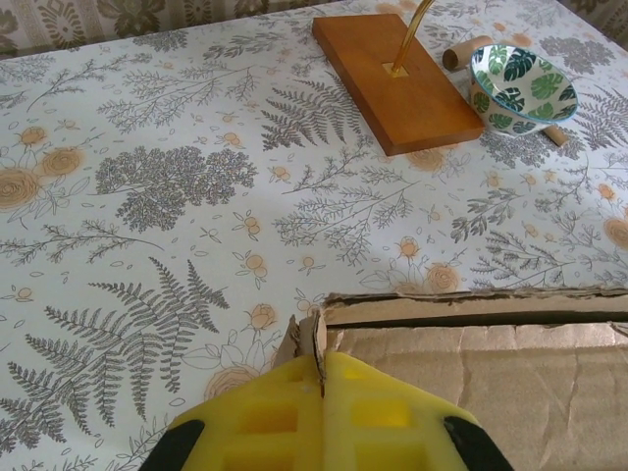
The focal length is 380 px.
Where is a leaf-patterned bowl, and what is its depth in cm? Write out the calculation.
Pixel: (522, 88)
Opposite edges: (470, 82), (578, 104)
Apparent span = √((578 - 470)² + (104 - 82)²) = 110 px
True span ≈ 11.9 cm
Depth = focal length × true span / apparent span = 380 × 11.9 / 110 = 41.1 cm
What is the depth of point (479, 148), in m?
0.416
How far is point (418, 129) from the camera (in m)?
0.389
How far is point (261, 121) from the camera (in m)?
0.379
